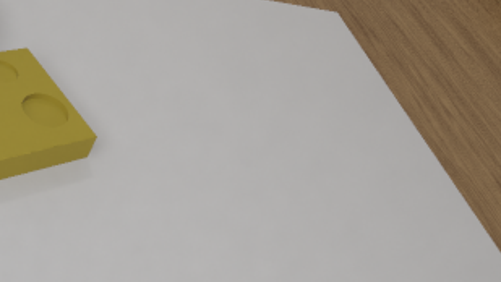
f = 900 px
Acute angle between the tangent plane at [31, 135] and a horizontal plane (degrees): 0 deg
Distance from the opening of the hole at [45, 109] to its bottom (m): 0.005 m
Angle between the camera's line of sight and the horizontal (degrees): 35 deg
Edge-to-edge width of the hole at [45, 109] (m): 0.033 m
